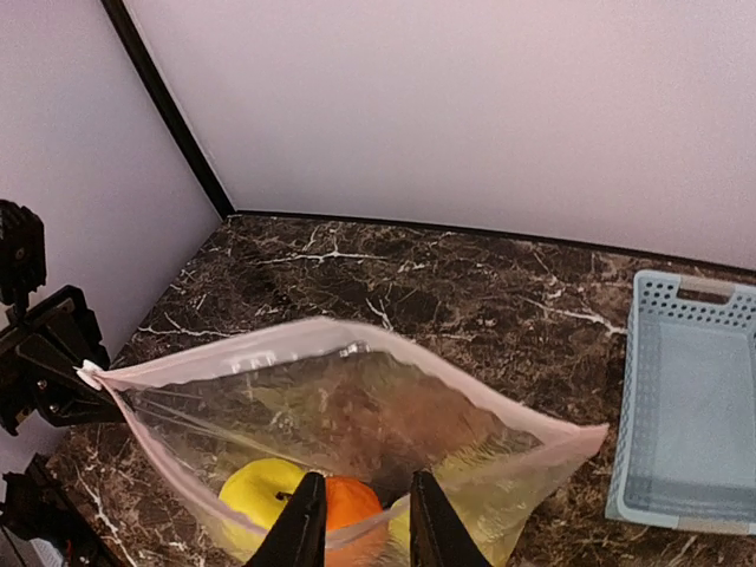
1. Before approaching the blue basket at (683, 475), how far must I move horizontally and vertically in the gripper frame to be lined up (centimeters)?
Right by 34.6cm, down by 23.7cm
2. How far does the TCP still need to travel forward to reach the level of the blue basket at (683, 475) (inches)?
5.2in
